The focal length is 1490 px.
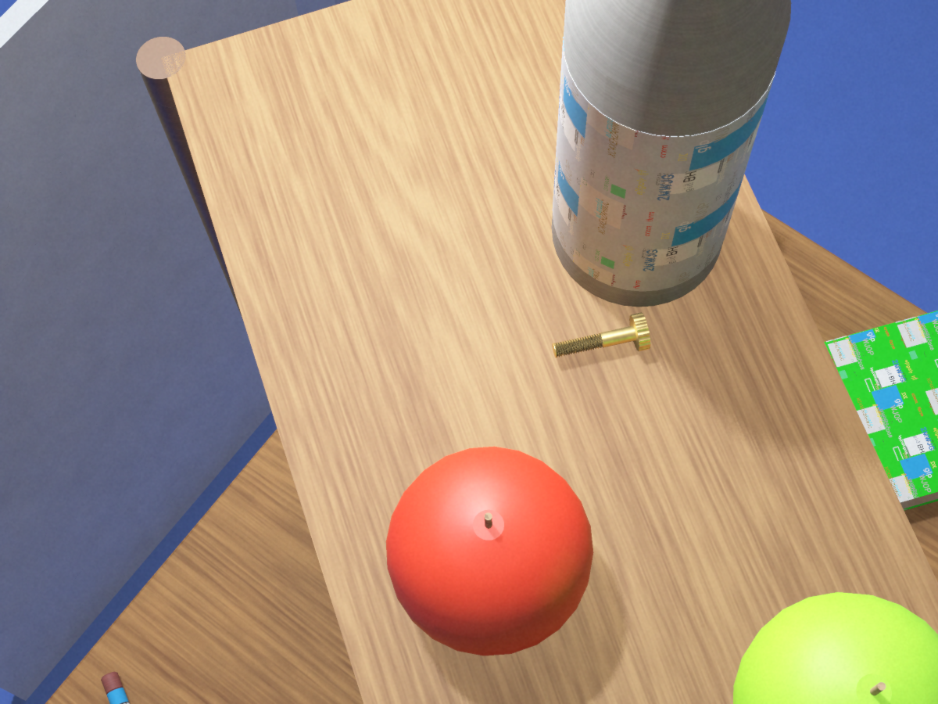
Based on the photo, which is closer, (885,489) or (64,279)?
(885,489)

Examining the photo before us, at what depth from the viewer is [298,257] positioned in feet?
1.94

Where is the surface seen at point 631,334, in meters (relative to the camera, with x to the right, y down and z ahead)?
(0.062, -0.007, 0.566)

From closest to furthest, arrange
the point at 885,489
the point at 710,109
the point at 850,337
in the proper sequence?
the point at 710,109
the point at 885,489
the point at 850,337

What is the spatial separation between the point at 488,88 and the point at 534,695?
25.0 cm

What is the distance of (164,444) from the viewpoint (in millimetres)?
1921

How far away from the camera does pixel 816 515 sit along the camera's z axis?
21.56 inches

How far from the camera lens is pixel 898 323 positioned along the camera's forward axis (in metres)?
1.15

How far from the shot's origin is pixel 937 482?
1.11 metres

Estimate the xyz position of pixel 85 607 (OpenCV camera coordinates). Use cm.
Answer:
(-52.1, 34.7, 202.0)

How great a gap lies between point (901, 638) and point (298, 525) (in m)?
0.73

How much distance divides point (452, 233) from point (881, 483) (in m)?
0.19

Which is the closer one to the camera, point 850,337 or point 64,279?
point 850,337

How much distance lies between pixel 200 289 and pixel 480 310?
1.20 metres

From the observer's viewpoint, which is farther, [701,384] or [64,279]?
[64,279]

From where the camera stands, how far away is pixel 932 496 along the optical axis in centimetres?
112.1

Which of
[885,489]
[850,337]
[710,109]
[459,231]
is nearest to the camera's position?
[710,109]

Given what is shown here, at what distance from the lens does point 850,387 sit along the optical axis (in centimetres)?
113.6

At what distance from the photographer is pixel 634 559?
543 mm

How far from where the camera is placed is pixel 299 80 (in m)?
0.62

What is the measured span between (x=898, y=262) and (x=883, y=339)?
115.7 cm

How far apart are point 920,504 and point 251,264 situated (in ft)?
2.33

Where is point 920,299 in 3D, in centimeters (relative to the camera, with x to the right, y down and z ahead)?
(67.7, -7.8, 222.8)
